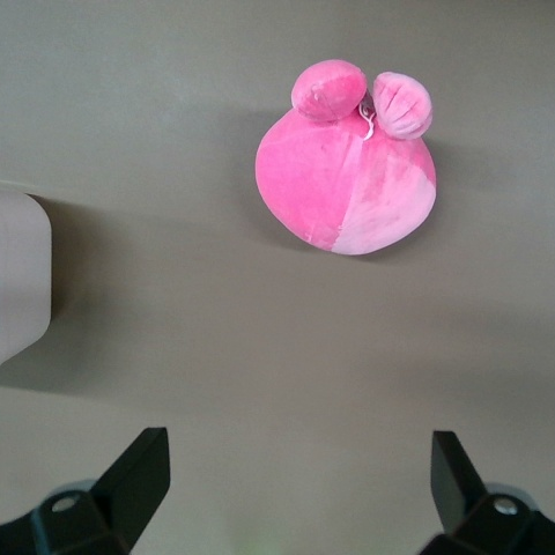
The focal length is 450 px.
1. Ignore everything else; how wide is the toy at <346, 167>?
1: 0.099m
2: 0.057m
3: 0.033m
4: 0.173m
4: 0.173m
